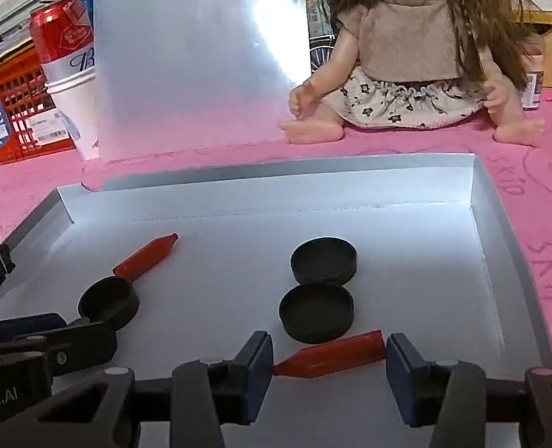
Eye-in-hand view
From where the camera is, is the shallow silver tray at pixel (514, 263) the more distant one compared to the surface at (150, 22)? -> No
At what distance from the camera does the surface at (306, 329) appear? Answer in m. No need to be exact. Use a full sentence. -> The surface at (306, 329) has a depth from the camera of 0.18m.
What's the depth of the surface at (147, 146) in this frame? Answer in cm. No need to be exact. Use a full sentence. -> The surface at (147, 146) is at a depth of 42cm.
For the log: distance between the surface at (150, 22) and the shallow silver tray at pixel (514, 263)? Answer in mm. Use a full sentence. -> Measured point to point, the surface at (150, 22) and the shallow silver tray at pixel (514, 263) are 397mm apart.
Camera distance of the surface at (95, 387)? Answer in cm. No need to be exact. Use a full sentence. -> From where the picture was taken, the surface at (95, 387) is about 8cm away.
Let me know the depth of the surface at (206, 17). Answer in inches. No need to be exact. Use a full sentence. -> The z-distance from the camera to the surface at (206, 17) is 15in.
